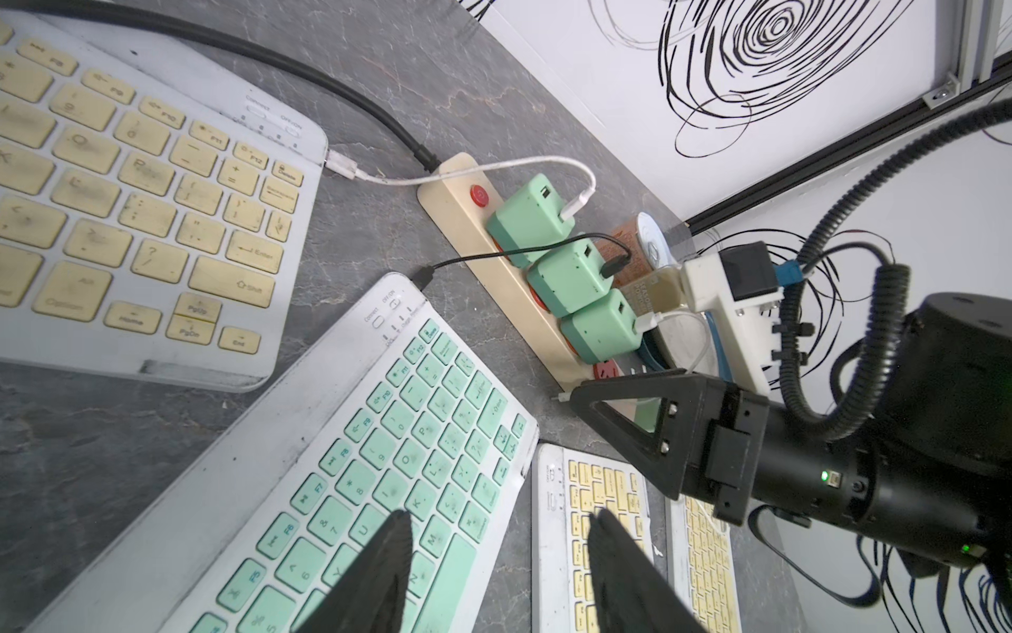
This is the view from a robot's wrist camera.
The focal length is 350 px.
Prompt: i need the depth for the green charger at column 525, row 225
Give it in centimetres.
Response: 22.5 centimetres or so.

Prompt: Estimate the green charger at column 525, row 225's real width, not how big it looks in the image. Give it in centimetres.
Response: 5.0 centimetres wide.

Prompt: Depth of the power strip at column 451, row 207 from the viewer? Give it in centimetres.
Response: That's 24.2 centimetres.

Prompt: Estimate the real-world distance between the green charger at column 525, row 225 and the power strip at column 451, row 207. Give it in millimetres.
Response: The distance is about 55 millimetres.

